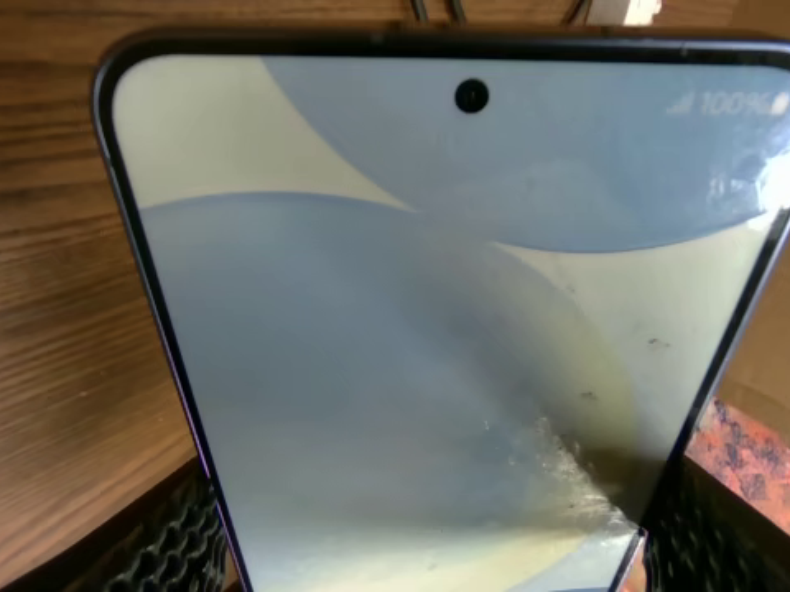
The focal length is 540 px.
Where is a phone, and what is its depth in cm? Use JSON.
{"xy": [458, 216], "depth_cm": 6.1}
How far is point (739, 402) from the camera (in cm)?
81.9
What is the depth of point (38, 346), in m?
0.157
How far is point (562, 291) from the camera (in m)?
0.067
